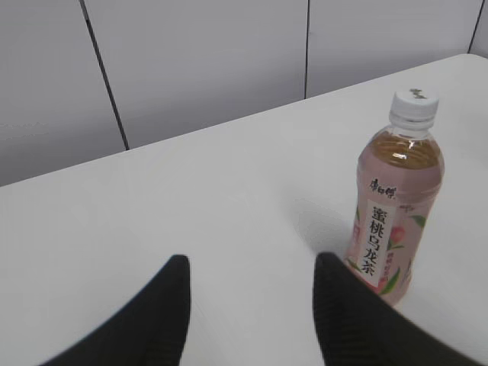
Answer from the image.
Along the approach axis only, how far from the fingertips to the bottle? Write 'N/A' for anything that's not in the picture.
approx. 6.6 inches
